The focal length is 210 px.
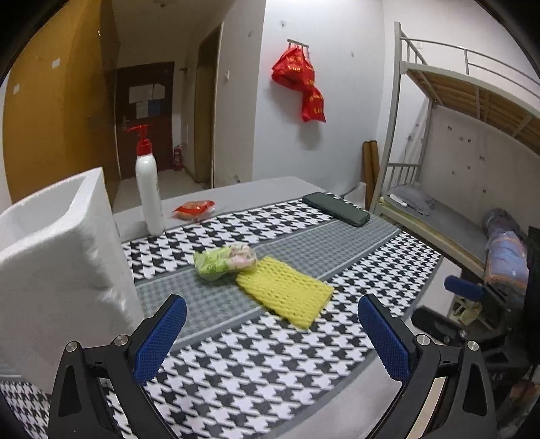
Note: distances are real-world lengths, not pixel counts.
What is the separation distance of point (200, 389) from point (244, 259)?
164 millimetres

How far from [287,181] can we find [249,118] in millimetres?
934

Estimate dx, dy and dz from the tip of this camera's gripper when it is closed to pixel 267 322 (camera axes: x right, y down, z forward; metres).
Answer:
(-0.005, 0.064, 0.090)

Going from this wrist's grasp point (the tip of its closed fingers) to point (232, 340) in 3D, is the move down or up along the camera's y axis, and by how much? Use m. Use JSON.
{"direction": "down", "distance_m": 0.076}

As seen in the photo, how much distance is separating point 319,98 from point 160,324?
1.65 meters

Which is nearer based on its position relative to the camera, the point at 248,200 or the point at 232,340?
the point at 232,340

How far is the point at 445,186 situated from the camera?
1.50 metres

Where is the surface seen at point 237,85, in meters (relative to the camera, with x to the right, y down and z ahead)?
(-0.267, -1.168, 1.299)

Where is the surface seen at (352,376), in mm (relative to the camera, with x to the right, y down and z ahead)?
(81, 143, 162)

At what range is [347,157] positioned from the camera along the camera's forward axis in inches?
76.05

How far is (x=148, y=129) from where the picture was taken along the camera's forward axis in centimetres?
278.0

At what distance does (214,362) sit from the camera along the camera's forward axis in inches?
6.75

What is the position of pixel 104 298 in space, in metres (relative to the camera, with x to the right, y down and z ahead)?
(-0.110, 0.042, 0.099)

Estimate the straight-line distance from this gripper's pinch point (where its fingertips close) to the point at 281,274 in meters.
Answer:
0.15

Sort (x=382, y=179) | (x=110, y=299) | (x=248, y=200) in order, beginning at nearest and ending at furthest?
(x=110, y=299)
(x=248, y=200)
(x=382, y=179)

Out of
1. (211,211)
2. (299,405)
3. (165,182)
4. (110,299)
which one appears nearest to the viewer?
(110,299)

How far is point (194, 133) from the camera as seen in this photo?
94.92 inches

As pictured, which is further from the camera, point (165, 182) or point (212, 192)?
point (165, 182)

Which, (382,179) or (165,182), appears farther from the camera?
(165,182)

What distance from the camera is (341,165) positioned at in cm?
193.0

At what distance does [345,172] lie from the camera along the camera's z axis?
6.632 ft

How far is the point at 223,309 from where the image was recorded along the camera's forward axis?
23.1cm

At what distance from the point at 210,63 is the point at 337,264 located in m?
2.85

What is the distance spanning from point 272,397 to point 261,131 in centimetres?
144.1

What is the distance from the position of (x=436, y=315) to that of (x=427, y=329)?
13mm

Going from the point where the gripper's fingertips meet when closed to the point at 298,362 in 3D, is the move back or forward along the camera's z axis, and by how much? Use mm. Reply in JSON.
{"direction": "forward", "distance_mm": 48}

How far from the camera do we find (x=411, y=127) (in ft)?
5.35
